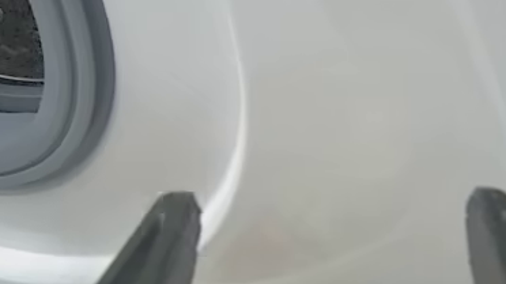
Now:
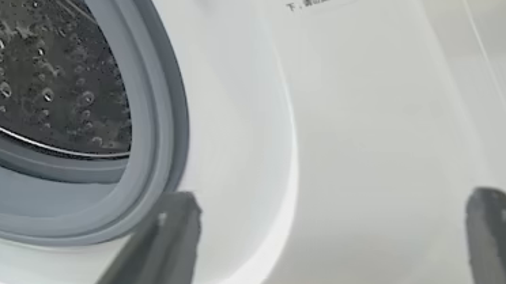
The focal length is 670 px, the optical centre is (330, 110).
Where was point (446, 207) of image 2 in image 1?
[440, 141]
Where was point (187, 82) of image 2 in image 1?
out of view
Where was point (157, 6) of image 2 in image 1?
out of view
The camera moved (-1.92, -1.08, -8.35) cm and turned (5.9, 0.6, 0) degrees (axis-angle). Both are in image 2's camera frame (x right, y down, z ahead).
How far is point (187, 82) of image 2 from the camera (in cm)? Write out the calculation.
In image 1: out of view, so can't triangulate
Estimated depth ≈ 34.8 cm
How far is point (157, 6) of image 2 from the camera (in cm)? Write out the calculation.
In image 1: out of view, so can't triangulate
Estimated depth ≈ 32.1 cm
